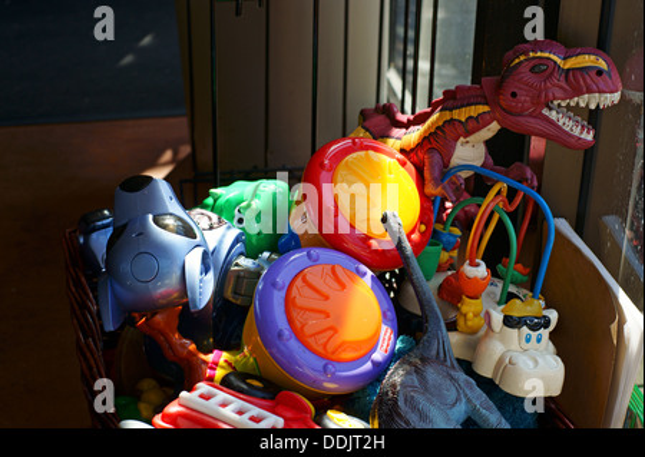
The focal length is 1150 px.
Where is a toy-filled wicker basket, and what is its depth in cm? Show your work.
Location: (102, 345)
Edges: (72, 320), (571, 423)
Span in pixels = √((571 - 72)² + (423 - 320)²) = 510 px
Actual span ≈ 52.3 cm
Depth = focal length × actual span / span in pixels = 1150 × 52.3 / 510 = 117.9 cm
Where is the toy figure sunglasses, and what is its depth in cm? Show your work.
Location: (528, 321)
Edges: (503, 321), (549, 323)
Span in pixels = √((549 - 503)² + (323 - 321)²) = 46 px
Actual span ≈ 4.4 cm
Depth = focal length × actual span / span in pixels = 1150 × 4.4 / 46 = 110.0 cm
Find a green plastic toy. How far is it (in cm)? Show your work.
Location: (254, 211)
Edges: (211, 189), (287, 229)
Span in pixels = √((287 - 211)² + (229 - 189)²) = 86 px
Actual span ≈ 9.7 cm
Depth = focal length × actual span / span in pixels = 1150 × 9.7 / 86 = 129.7 cm
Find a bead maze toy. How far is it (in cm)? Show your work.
Location: (499, 337)
Edges: (488, 171), (516, 394)
Span in pixels = √((516 - 488)² + (394 - 171)²) = 225 px
Actual span ≈ 21.7 cm
Depth = focal length × actual span / span in pixels = 1150 × 21.7 / 225 = 110.9 cm
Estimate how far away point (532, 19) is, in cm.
132.8
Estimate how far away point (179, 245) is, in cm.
112.3
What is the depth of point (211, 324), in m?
1.194
